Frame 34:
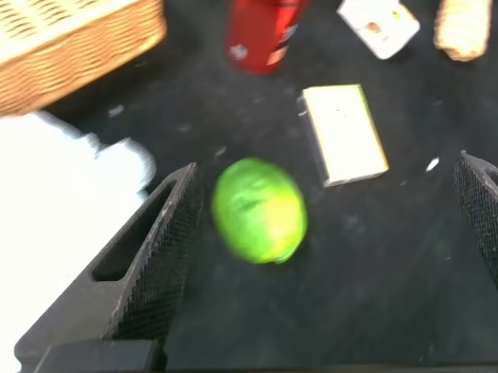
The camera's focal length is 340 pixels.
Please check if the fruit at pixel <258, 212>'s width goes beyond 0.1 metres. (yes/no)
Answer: no
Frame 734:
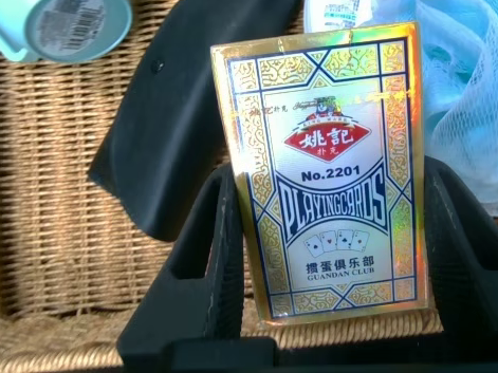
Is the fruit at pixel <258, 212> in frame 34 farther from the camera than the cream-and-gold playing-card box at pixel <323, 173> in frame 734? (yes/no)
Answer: yes
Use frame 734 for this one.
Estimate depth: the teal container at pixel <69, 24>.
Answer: 0.181 metres
